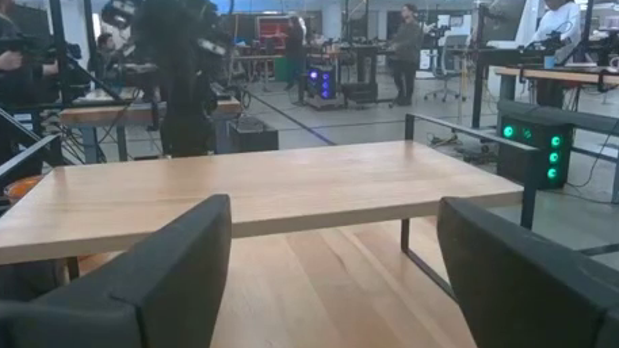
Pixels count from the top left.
Question: Quick one: depth of the shelf seen at <286, 188>?
Answer: About 38.0 cm

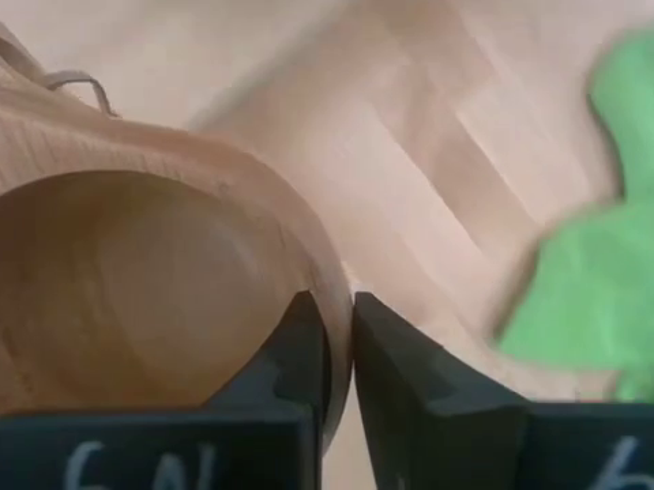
Question: Quick one: depth of the spot at pixel <111, 364>?
Answer: About 13.7 cm

